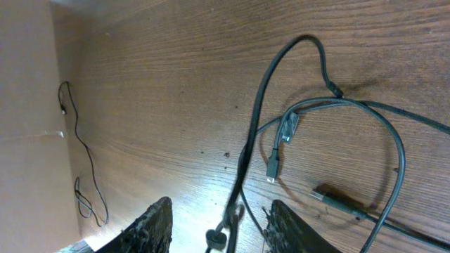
Question: Do we move right or left to line up with the plug at (274,159)?
Answer: right

Question: Camera distance of the plug at (274,159), in cm?
Answer: 25.6

